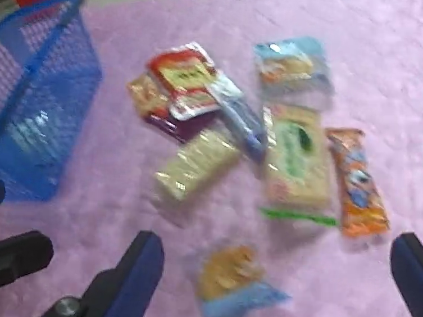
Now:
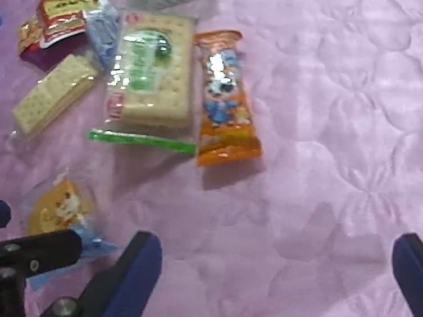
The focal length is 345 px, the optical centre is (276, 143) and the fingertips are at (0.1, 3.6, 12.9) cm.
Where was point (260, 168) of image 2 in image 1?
[386, 238]
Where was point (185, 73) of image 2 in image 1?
[323, 162]
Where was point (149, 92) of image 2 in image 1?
[302, 178]
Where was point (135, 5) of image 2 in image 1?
[270, 95]
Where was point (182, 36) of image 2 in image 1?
[314, 129]
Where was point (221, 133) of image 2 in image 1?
[362, 213]
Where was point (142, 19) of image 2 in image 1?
[281, 111]
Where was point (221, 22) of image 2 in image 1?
[341, 117]
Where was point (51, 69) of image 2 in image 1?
[188, 140]
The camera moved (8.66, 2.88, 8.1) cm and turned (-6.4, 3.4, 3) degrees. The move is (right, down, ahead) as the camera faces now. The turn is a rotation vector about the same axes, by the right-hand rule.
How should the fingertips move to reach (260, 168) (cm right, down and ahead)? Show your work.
In image 1: (386, 238)
Lens distortion: too large to triangulate
Depth by eye ~ 19.9 cm
Right of the camera = (x - centre x) * depth / focal length = (260 - 276) * 19.9 / 345 = -0.9 cm
Down from the camera = (y - centre y) * depth / focal length = (168 - 143) * 19.9 / 345 = 1.4 cm
Offset = (right, down, depth) - fingertips = (-0.9, 1.4, 19.9) - (0.1, 3.6, 12.9) = (-1.0, -2.2, 7.0) cm
Between the fingers? no
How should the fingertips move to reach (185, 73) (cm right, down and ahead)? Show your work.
In image 1: (323, 162)
Lens distortion: small
With the camera's turn undone = (323, 162) rotated by (6.4, -3.4, -3) degrees = (302, 121)
Disparity in x = 302 - 185 = 117 px
Pixels from centre = 302 - 276 = 26 px
Depth = (focal length * move right - pixels from centre * move ahead) / disparity = (345 * 8.66 - 26 * 8.1) / 117 = (2987.7 - 210.6) / 117 = 2777.1 / 117 = 23.7 cm
Right of the camera ~ -6.5 cm
Down from the camera ~ -5.0 cm
Offset = (right, down, depth) - fingertips = (-6.5, -5.0, 23.7) - (0.1, 3.6, 12.9) = (-6.6, -8.6, 10.8) cm
Between the fingers? no
